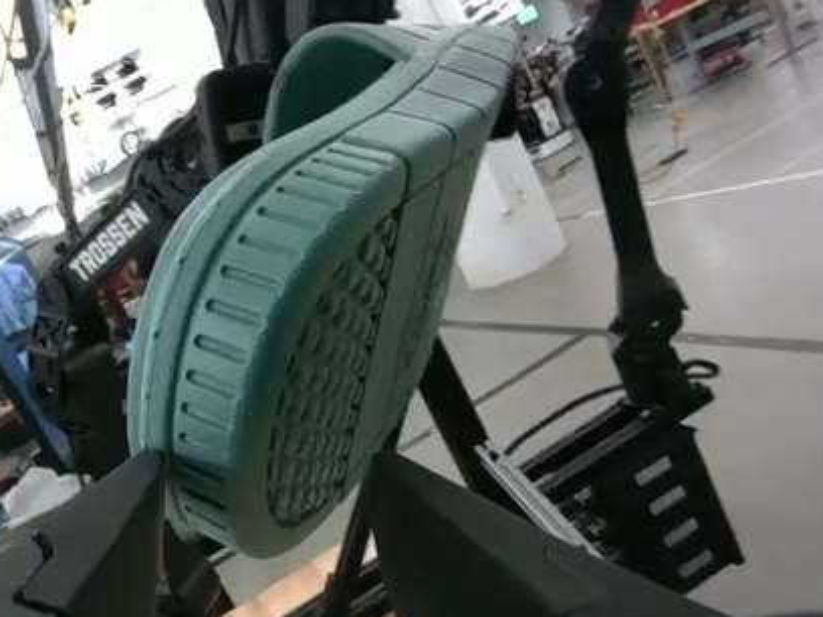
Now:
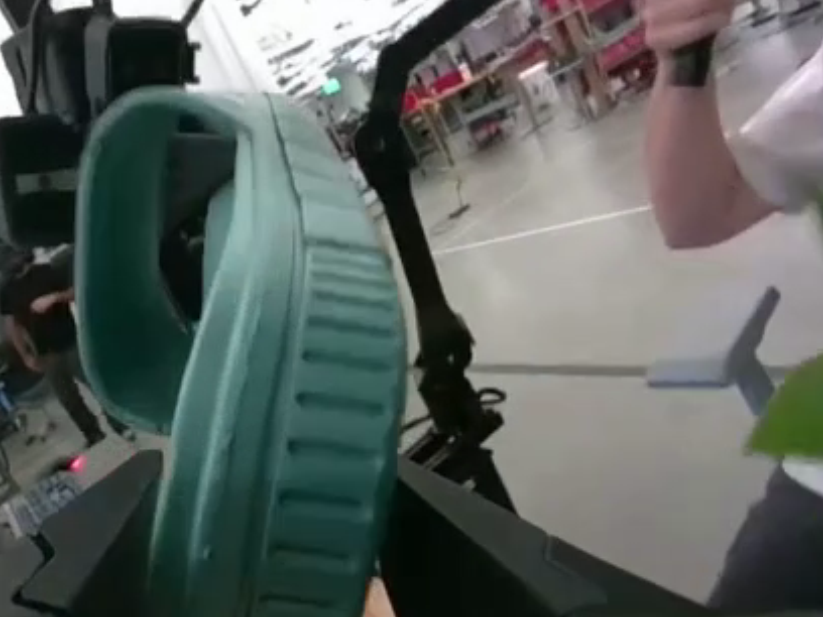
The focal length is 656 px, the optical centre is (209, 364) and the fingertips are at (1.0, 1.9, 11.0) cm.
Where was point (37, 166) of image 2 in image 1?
[246, 115]
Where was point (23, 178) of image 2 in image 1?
[233, 127]
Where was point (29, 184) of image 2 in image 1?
[238, 133]
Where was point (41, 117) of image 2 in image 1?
[249, 68]
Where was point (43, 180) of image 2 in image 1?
[251, 128]
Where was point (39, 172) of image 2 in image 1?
[248, 121]
